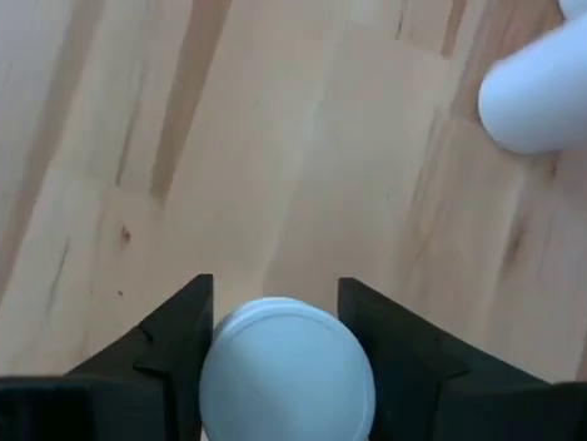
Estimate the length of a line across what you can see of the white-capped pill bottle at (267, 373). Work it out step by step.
Actual size ≈ 3.4 cm
Endpoints: (202, 373), (372, 373)
Size in pixels = 372 − 202 = 170 px
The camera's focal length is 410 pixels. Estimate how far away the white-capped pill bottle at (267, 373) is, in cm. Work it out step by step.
Depth = focal length × actual size / size in pixels = 410 × 3.4 / 170 = 8.2 cm
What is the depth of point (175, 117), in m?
0.149
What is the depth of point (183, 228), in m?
0.148
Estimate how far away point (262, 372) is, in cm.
7.8
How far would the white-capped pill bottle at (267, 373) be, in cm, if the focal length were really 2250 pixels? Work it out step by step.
Depth = focal length × actual size / size in pixels = 2250 × 3.4 / 170 = 45.0 cm
